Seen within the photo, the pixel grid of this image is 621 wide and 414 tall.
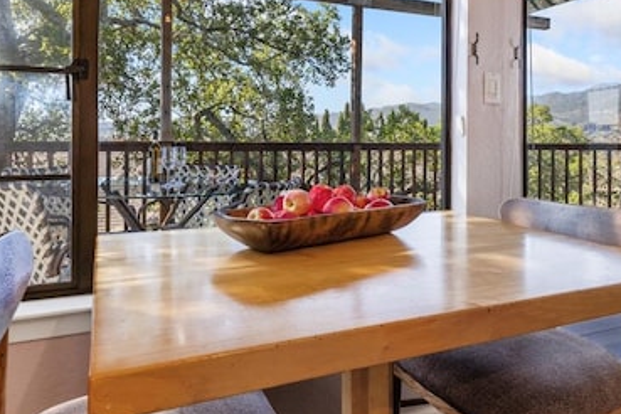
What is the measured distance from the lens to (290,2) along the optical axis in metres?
4.46

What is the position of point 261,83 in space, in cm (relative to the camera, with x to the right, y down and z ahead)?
(-44, -113, 451)

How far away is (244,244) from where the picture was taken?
121cm

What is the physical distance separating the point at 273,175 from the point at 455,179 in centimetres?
255

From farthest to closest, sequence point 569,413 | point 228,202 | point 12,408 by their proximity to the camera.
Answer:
point 228,202 > point 12,408 > point 569,413

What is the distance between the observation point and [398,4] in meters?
4.15

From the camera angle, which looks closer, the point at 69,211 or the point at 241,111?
the point at 69,211

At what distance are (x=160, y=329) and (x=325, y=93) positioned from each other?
161 inches

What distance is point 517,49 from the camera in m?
2.00

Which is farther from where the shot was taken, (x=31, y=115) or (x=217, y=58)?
(x=217, y=58)

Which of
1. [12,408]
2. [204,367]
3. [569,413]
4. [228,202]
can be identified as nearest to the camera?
[204,367]

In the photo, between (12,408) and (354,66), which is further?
(354,66)

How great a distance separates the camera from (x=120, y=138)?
156 inches

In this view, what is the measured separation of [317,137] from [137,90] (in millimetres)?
1589

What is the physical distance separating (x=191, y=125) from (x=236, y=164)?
52 cm

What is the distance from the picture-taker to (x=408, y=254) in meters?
1.13

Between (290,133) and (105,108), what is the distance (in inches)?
62.3

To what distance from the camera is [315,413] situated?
71.5 inches

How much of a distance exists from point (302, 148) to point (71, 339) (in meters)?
3.13

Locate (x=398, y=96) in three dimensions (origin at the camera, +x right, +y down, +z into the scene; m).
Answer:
(0.76, -0.97, 4.33)

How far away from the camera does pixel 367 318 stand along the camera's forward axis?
2.40ft

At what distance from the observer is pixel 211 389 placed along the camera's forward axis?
2.05 feet

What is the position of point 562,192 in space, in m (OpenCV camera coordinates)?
(1.37, -0.09, 2.76)
